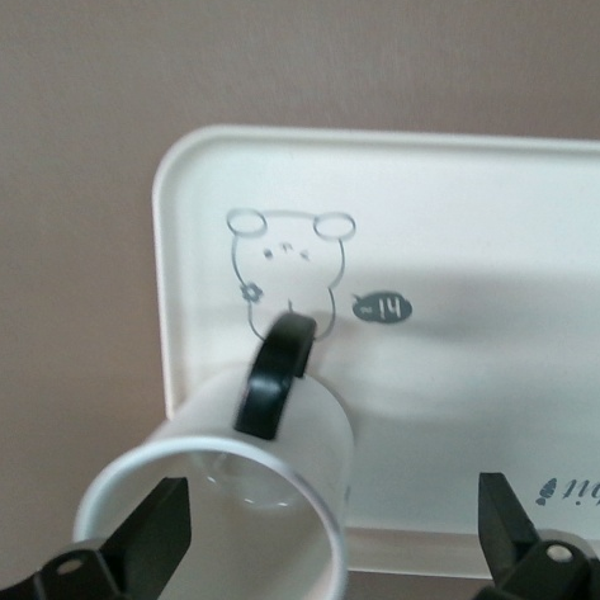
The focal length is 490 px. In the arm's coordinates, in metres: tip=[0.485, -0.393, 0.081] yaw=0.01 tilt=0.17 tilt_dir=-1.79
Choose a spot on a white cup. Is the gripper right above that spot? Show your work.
White cup: pixel (320, 429)
Spot straight below the gripper: (353, 383)
Error right in the picture ≈ -0.011 m
Error up in the picture ≈ 0.000 m
Picture right, in the arm's axes = (cos(yaw), sin(yaw)) = (cos(0.01), sin(0.01)) = (1.000, 0.010)
Picture up, in the arm's axes = (-sin(yaw), cos(yaw)) = (-0.010, 1.000)
Move = error right × picture right + error up × picture up = -0.011 × (1.000, 0.010) + 0.000 × (-0.010, 1.000) = (-0.011, 0.000) m
Goal = tip + move = (0.485, -0.393) + (-0.011, 0.000) = (0.474, -0.393) m
Distance to move = √((-0.011)² + 0.000²) = 0.011 m
Lined up (within 0.02 m)? 0.011 < 0.02, so yes
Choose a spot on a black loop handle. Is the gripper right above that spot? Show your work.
Black loop handle: pixel (277, 373)
Spot straight below the gripper: (353, 383)
Error right in the picture ≈ -0.022 m
Error up in the picture ≈ 0.034 m
Picture right, in the arm's axes = (cos(yaw), sin(yaw)) = (cos(0.01), sin(0.01)) = (1.000, 0.010)
Picture up, in the arm's axes = (-sin(yaw), cos(yaw)) = (-0.010, 1.000)
Move = error right × picture right + error up × picture up = -0.022 × (1.000, 0.010) + 0.034 × (-0.010, 1.000) = (-0.022, 0.034) m
Goal = tip + move = (0.485, -0.393) + (-0.022, 0.034) = (0.463, -0.359) m
Distance to move = √((-0.022)² + 0.034²) = 0.040 m
Lined up (within 0.02 m)? 0.040 ≥ 0.02, so no
